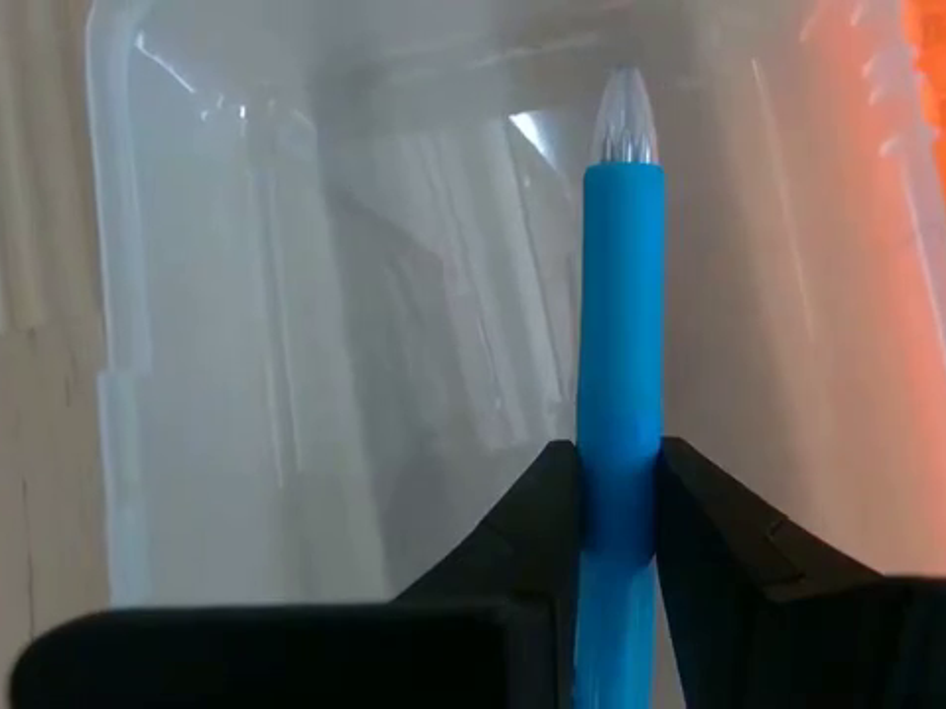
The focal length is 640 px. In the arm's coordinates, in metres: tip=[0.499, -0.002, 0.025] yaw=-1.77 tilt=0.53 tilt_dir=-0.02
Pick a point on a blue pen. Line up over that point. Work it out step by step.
Blue pen: at (623, 184)
Where the gripper would land: (611, 463)
Offset right in the image ≈ 0.003 m
Offset up in the image ≈ 0.040 m
Image right, in the arm's axes = (cos(yaw), sin(yaw)) = (cos(-1.77), sin(-1.77)) = (-0.198, -0.980)
Image up, in the arm's axes = (-sin(yaw), cos(yaw)) = (0.980, -0.198)
Move = offset right × image right + offset up × image up = 0.003 × (-0.198, -0.980) + 0.040 × (0.980, -0.198) = (0.039, -0.011) m
Target = tip + move = (0.499, -0.002) + (0.039, -0.011) = (0.538, -0.013) m
Distance to move = √(0.039² + (-0.011)²) = 0.041 m
Lined up before moving (within 0.02 m)? 0.041 ≥ 0.02, so no
